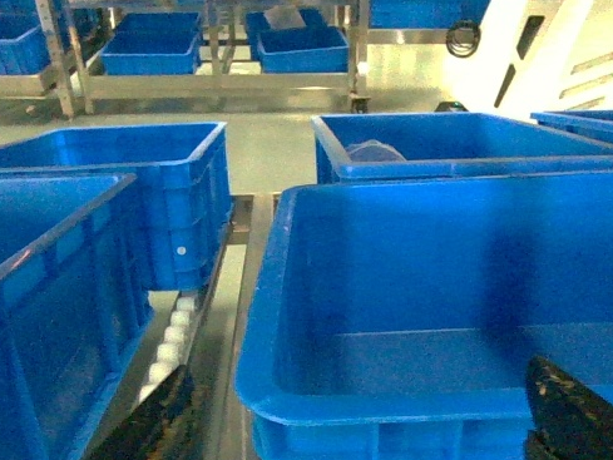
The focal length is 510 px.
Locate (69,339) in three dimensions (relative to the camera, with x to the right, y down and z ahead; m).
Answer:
(-0.179, 0.083, 0.383)

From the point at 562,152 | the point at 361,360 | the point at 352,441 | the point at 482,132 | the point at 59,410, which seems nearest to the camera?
the point at 352,441

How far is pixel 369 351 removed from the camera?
491 mm

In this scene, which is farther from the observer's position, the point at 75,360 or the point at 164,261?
the point at 164,261

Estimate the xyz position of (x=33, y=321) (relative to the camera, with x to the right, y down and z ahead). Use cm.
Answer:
(-17.7, 6.0, 32.8)

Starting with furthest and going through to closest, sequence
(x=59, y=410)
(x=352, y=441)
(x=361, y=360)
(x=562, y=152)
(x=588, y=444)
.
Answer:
(x=562, y=152) > (x=361, y=360) > (x=59, y=410) > (x=352, y=441) > (x=588, y=444)

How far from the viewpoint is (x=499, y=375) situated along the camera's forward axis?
45.3 centimetres

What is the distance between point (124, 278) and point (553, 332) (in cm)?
43.4

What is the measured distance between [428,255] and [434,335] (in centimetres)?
8.5

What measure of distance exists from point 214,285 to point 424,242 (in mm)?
329

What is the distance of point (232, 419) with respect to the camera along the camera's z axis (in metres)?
0.454

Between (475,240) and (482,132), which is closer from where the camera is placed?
(475,240)

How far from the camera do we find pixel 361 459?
0.184 meters

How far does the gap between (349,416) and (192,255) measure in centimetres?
48.1

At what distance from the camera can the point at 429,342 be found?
1.641ft

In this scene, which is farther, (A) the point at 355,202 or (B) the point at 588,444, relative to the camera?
(A) the point at 355,202

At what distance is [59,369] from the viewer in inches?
14.25

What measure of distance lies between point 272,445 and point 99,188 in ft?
1.420

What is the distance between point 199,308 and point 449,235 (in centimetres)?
31.6

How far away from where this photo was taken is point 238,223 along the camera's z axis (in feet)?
3.335

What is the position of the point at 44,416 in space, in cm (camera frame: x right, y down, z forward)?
(-17.6, 12.6, 33.4)

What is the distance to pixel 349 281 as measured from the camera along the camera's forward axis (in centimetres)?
50.1

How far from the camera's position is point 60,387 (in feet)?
1.188
